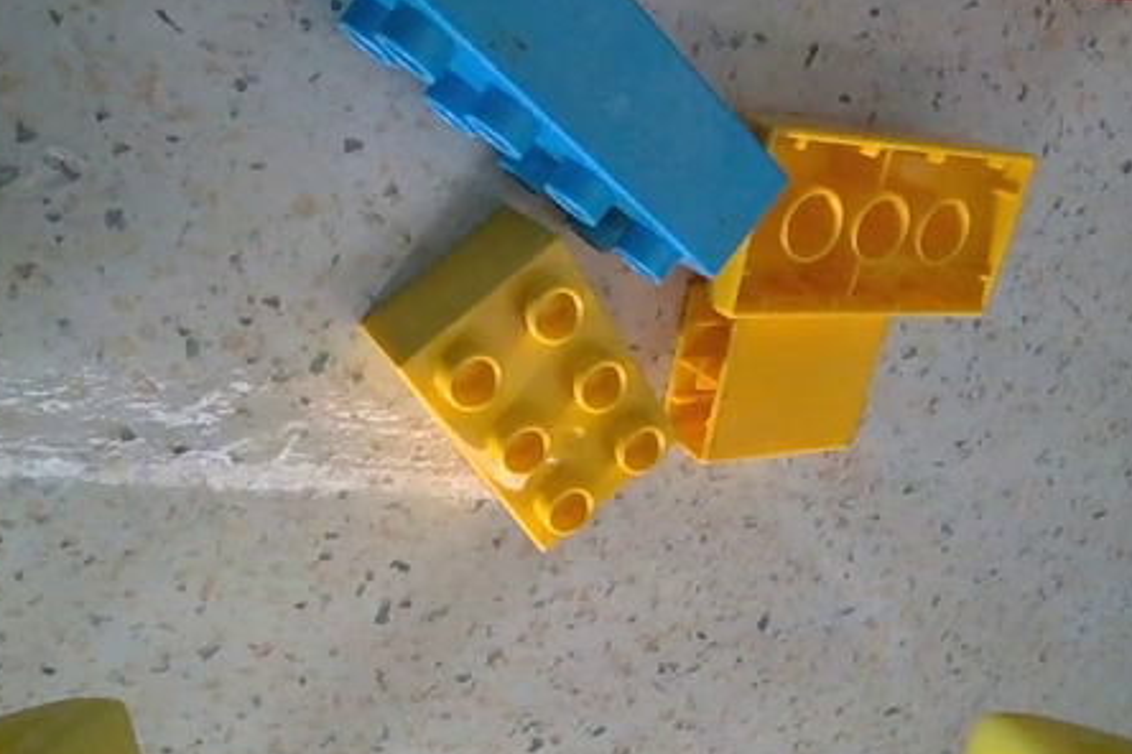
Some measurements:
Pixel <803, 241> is 20 mm above the work surface.
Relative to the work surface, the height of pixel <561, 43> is 31 mm.
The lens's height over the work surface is 146 mm.
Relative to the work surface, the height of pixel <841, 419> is 15 mm.
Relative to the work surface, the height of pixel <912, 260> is 20 mm.
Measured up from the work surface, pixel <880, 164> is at 19 mm.
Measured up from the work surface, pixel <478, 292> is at 16 mm.
